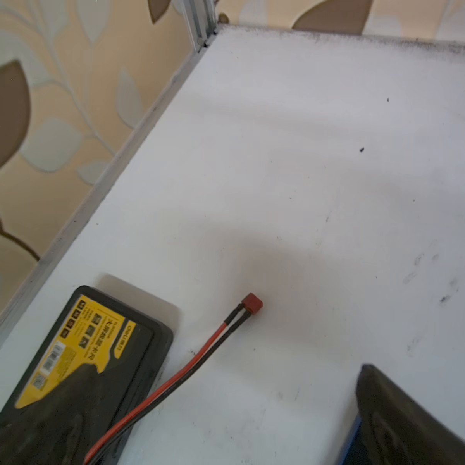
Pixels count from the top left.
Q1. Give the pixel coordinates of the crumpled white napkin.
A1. No crumpled white napkin in view.

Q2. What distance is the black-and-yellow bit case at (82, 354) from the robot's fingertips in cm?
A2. ~14 cm.

